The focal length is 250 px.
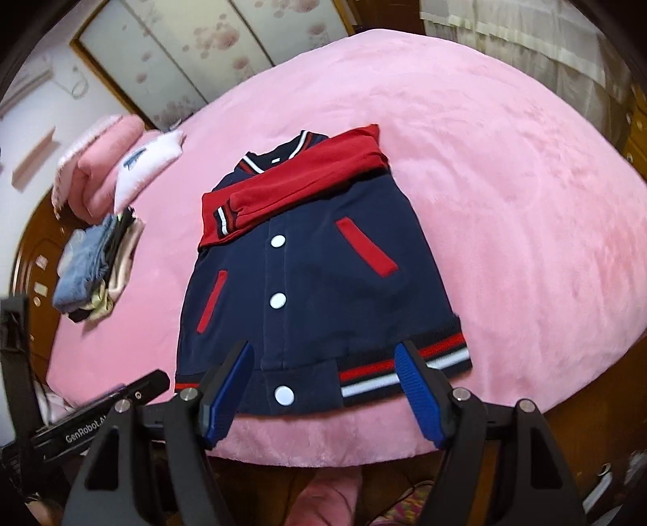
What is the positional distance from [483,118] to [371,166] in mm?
211

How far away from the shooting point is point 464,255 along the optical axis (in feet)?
0.65

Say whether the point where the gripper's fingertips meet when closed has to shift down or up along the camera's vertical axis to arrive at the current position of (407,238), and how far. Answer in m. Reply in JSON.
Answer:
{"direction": "up", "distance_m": 0.072}

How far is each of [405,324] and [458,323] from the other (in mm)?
44

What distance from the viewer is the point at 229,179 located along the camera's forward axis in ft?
1.32

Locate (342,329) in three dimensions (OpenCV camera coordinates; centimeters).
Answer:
(1.6, 4.5, 20.2)

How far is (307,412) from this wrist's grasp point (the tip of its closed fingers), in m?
0.09

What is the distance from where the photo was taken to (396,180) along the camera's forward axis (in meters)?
0.27

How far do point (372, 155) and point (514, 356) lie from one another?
271mm

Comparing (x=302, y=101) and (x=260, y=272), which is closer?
(x=260, y=272)

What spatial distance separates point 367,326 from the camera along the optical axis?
0.20 meters

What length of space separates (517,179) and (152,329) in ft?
1.82

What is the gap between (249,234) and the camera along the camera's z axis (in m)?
0.31

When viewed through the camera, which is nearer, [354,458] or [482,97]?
[354,458]

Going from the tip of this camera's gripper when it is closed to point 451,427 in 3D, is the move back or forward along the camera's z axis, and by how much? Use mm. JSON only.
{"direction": "back", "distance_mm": 67}

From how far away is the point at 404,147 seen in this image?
0.946ft

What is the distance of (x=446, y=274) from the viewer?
19.6 centimetres

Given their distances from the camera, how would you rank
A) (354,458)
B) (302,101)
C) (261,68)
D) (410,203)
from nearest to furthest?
(354,458), (410,203), (302,101), (261,68)

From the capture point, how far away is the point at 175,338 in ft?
0.97

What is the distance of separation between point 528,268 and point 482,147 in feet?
0.57

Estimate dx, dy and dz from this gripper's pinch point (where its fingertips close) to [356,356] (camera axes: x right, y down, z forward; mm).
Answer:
(25, 27, 58)

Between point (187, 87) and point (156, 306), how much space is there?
7.621ft

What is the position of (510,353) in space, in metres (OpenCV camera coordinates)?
(0.150, 0.062, 0.150)

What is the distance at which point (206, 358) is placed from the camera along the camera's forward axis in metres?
0.24

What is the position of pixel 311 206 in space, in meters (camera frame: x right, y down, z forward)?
(-0.014, -0.082, 0.287)

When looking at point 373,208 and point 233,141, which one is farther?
point 233,141

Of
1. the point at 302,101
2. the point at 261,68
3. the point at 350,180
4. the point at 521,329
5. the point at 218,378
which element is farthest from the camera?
the point at 261,68
